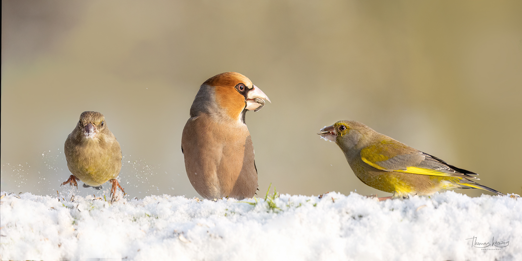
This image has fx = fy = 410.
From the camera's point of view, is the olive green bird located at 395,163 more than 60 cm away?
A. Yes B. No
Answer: B.
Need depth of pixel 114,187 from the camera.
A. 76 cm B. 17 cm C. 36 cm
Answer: C.
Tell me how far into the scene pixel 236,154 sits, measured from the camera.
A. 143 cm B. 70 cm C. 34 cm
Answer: C.
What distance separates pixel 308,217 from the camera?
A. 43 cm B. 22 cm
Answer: B.
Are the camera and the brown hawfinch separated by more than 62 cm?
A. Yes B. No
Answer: B.
